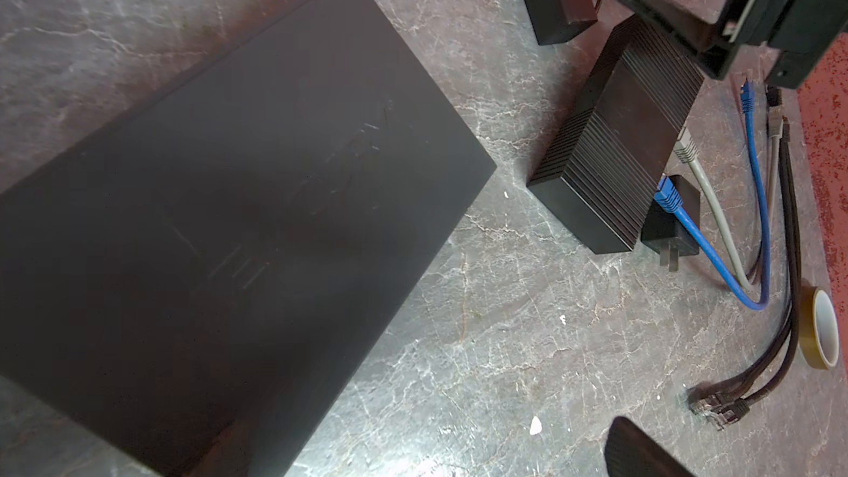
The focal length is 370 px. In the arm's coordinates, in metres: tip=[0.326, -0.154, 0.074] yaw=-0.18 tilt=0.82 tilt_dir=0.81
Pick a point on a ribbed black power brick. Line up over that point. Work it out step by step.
Ribbed black power brick: pixel (594, 180)
Where the gripper would land: (341, 393)
Gap right in the picture ≈ 0.135 m
Gap up in the picture ≈ 0.099 m
Picture right, in the arm's axes = (cos(yaw), sin(yaw)) = (cos(-0.18), sin(-0.18)) = (0.984, -0.179)
Picture up, in the arm's axes = (-sin(yaw), cos(yaw)) = (0.179, 0.984)
Move = gap right × picture right + gap up × picture up = 0.135 × (0.984, -0.179) + 0.099 × (0.179, 0.984) = (0.151, 0.073) m
Goal = tip + move = (0.326, -0.154) + (0.151, 0.073) = (0.477, -0.081) m
Distance to move = √(0.151² + 0.073²) = 0.168 m
Already lined up (within 0.02 m)? 0.168 ≥ 0.02, so no
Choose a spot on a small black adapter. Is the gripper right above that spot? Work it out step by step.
Small black adapter: pixel (665, 236)
Where the gripper would land: (341, 393)
Gap right in the picture ≈ 0.227 m
Gap up in the picture ≈ 0.078 m
Picture right, in the arm's axes = (cos(yaw), sin(yaw)) = (cos(-0.18), sin(-0.18)) = (0.984, -0.179)
Picture up, in the arm's axes = (-sin(yaw), cos(yaw)) = (0.179, 0.984)
Move = gap right × picture right + gap up × picture up = 0.227 × (0.984, -0.179) + 0.078 × (0.179, 0.984) = (0.237, 0.036) m
Goal = tip + move = (0.326, -0.154) + (0.237, 0.036) = (0.563, -0.118) m
Distance to move = √(0.237² + 0.036²) = 0.240 m
Lined up (within 0.02 m)? 0.240 ≥ 0.02, so no
